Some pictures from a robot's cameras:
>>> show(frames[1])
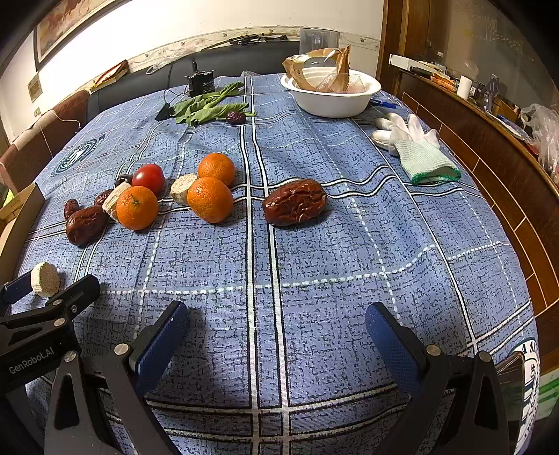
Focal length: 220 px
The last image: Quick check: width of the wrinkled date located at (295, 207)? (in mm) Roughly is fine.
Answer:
The wrinkled date located at (295, 207) is roughly 28 millimeters across.
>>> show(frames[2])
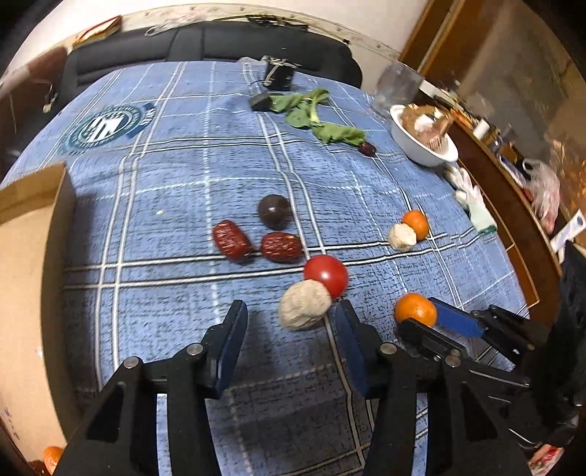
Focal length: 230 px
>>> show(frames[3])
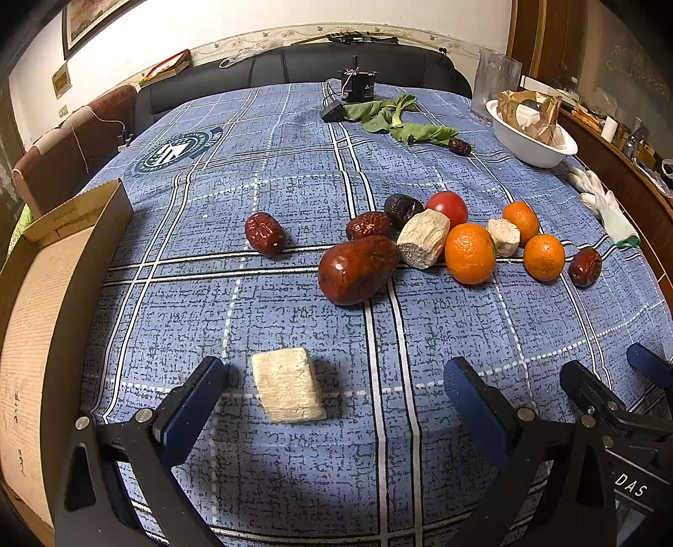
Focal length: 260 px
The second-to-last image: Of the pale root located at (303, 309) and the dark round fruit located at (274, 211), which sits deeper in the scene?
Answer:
Between the dark round fruit located at (274, 211) and the pale root located at (303, 309), the one that lies farther from the camera is the dark round fruit.
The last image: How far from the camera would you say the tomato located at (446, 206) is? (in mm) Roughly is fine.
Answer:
The camera is separated from the tomato located at (446, 206) by 148 millimeters.
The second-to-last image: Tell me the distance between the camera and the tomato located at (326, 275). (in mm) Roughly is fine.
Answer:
The depth of the tomato located at (326, 275) is 140 millimeters.
